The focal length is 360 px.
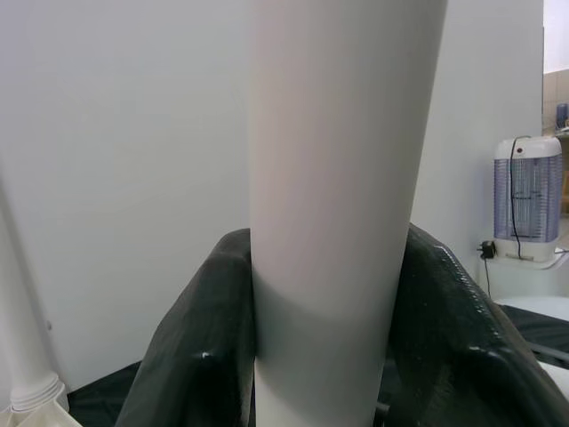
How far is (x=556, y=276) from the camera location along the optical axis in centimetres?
89.7

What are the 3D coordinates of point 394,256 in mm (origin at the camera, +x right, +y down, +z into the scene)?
(20, 8, 68)

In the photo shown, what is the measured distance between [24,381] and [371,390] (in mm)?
531

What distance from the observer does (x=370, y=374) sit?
79 millimetres

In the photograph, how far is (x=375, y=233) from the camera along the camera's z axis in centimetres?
6.3

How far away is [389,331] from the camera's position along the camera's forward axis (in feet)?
0.261

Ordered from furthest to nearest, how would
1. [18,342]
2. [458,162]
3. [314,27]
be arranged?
[458,162]
[18,342]
[314,27]

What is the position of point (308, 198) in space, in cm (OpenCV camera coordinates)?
(0.3, -0.3, 6.1)

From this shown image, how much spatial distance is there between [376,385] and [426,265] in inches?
1.33

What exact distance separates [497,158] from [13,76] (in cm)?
102.4

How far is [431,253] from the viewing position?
71 millimetres

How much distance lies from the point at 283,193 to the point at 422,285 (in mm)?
32

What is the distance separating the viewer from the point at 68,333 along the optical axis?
49.3 cm

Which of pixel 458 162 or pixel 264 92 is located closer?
pixel 264 92

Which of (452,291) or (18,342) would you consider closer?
(452,291)

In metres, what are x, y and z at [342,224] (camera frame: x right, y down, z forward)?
(0.009, 0.002, 0.062)

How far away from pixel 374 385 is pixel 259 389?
27 mm

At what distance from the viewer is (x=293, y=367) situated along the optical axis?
0.245 ft

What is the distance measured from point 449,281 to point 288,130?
1.53 inches

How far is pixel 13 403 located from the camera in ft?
1.393

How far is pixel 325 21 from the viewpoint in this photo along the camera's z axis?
2.14 inches

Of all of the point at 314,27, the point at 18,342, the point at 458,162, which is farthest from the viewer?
the point at 458,162

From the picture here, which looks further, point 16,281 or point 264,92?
point 16,281
